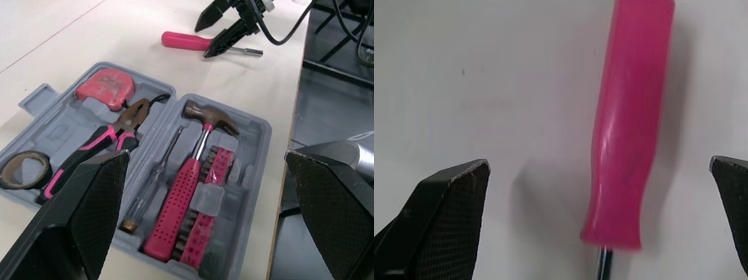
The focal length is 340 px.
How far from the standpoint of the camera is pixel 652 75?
0.10 m

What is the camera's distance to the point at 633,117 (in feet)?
0.33

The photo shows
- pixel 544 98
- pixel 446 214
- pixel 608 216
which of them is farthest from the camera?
pixel 544 98

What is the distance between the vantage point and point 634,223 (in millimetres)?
98

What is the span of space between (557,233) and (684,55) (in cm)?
7.7

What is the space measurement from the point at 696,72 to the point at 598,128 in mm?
44

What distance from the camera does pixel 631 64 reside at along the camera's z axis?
10.3 centimetres

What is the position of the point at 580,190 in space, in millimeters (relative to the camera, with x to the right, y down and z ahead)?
(7, 17, 112)

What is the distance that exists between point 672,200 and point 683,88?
3.9 cm

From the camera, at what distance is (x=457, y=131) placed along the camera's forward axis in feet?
0.39

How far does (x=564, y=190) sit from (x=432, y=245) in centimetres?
5.5

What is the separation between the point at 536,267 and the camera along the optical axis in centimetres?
10.8

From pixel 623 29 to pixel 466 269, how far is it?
0.267 feet

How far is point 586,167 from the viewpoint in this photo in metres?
0.11

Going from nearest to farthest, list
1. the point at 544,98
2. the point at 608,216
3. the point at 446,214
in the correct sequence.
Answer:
the point at 446,214, the point at 608,216, the point at 544,98

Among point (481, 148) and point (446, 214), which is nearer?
point (446, 214)

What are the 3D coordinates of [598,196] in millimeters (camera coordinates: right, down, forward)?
(11, 17, 99)

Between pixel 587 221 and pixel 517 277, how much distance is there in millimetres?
30

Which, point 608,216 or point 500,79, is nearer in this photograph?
point 608,216

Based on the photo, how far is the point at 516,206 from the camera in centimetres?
11.2

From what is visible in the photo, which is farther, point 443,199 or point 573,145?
point 573,145

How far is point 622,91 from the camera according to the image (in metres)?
0.10

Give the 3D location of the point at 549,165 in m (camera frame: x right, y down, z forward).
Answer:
(-0.004, 0.009, 0.114)
